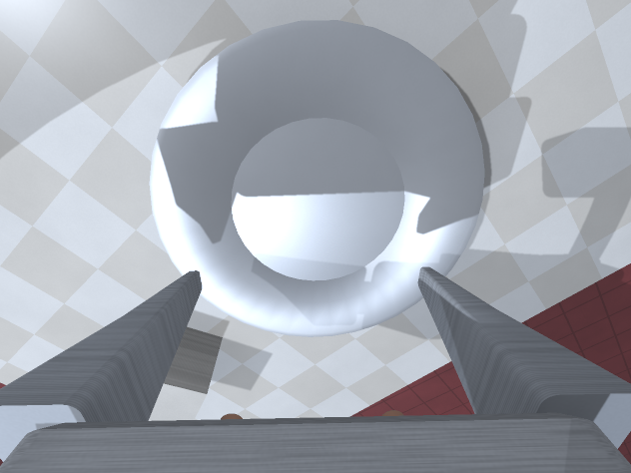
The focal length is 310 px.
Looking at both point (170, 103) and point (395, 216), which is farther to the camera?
point (395, 216)

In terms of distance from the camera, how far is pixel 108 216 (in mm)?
170

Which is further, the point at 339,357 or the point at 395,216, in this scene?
the point at 339,357

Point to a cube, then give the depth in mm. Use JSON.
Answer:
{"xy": [188, 377], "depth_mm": 180}

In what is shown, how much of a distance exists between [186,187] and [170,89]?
4.4cm

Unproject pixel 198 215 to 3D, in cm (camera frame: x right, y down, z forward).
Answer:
(-6.1, -1.1, 16.1)

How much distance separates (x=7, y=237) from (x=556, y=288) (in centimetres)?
34.1

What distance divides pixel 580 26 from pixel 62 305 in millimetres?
316

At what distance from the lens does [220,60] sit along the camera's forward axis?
0.414 ft

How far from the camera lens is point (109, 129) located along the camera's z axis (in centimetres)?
15.0

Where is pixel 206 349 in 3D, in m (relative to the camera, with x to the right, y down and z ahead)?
(-0.072, 0.075, 0.201)

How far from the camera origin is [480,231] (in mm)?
187

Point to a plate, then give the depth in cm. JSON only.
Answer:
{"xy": [316, 177], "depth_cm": 16.2}

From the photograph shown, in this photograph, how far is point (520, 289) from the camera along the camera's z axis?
211mm

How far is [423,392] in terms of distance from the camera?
0.846 ft

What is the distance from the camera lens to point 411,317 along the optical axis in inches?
8.54

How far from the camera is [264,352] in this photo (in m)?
0.225

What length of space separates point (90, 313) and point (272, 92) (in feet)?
0.598
